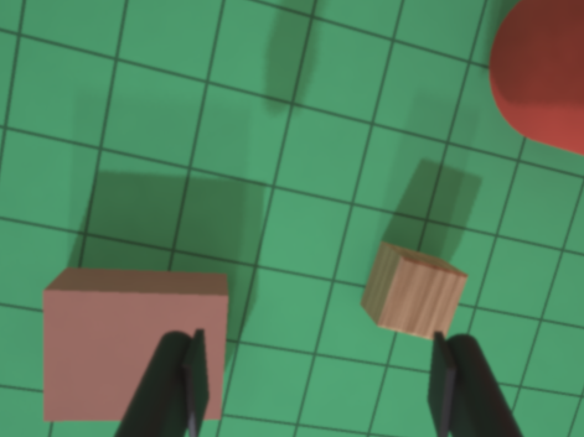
- Find the depth of the block at pixel <123, 336>. Measure in centimeters.
- In camera coordinates, the block at pixel <123, 336> has a depth of 18.7cm.
- I want to know how far the spot at <83, 17> is from the block at pixel <123, 336>. Measure in centimeters.
- The distance separating the spot at <83, 17> and the block at pixel <123, 336> is roughly 11.1cm.
- Work out how far the spot at <118, 378> is from the cube at pixel <412, 291>. Measure in centimeters.
- The spot at <118, 378> and the cube at pixel <412, 291> are 10.7cm apart.
- What's the z-distance of the spot at <247, 93> from the camera, in centimeters?
- The estimated depth of the spot at <247, 93> from the camera is 20.7cm.
- Work out how far the cube at pixel <412, 291> is from the camera's viewpoint. Measure in centimeters.
- The cube at pixel <412, 291> is at a depth of 20.0cm.
- Using depth, how far is the spot at <428, 255> from the spot at <185, 116>, in centimeters?
- The 3D distance between the spot at <428, 255> and the spot at <185, 116> comes to 11.0cm.
- What's the z-distance of the spot at <176, 150> from the camera, in centimeters?
- Seen from the camera, the spot at <176, 150> lies at a depth of 20.7cm.
- Depth estimate for the spot at <428, 255>, please. Measure in centimeters.
- The spot at <428, 255> sits 22.4cm from the camera.
